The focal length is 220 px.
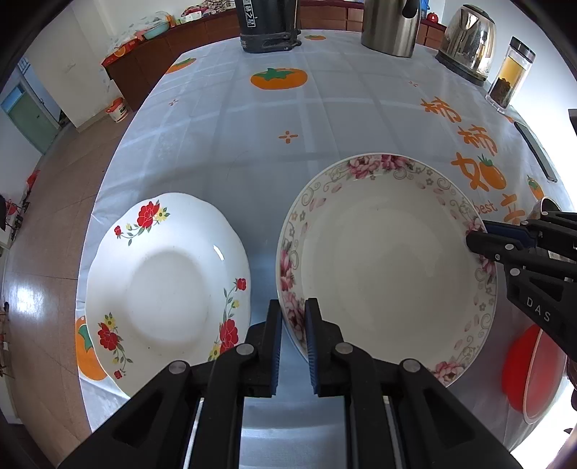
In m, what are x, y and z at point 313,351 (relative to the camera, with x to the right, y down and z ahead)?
(0.009, 0.039, 0.077)

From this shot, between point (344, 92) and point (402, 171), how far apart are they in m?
0.187

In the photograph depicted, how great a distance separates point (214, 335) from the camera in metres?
0.145

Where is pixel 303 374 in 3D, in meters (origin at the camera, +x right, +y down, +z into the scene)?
(0.010, 0.092, 0.144)

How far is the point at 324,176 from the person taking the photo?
147 mm

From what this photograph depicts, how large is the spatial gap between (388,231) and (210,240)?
13.8cm

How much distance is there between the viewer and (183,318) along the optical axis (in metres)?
0.162

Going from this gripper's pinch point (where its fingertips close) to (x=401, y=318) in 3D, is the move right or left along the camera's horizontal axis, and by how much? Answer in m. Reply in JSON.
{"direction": "right", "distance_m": 0.083}

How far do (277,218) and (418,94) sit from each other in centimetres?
32.3

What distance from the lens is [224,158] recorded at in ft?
0.713

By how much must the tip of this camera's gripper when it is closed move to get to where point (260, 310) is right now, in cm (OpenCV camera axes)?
(-2.3, 1.2, 3.2)

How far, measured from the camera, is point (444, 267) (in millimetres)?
149

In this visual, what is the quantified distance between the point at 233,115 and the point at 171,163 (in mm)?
101

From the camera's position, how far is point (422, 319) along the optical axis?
0.466ft

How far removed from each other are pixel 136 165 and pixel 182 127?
0.270 feet

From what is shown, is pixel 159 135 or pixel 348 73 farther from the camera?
pixel 348 73

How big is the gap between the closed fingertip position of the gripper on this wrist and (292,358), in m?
0.049

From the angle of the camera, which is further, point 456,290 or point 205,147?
point 205,147

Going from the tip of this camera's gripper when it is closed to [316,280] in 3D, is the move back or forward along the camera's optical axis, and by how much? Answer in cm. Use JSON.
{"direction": "forward", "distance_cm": 1.9}

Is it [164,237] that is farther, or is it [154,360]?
[164,237]

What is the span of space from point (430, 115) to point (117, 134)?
2.781 meters

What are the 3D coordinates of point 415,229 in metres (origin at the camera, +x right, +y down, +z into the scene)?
(0.100, -0.015, 0.158)

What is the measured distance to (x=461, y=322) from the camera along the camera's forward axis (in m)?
0.129

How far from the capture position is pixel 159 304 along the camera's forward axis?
0.166m

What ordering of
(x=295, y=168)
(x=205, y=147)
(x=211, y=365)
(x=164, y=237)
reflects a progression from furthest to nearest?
1. (x=205, y=147)
2. (x=295, y=168)
3. (x=164, y=237)
4. (x=211, y=365)

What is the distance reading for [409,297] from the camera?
5.84 inches

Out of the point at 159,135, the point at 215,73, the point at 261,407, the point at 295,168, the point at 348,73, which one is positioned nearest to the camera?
the point at 261,407
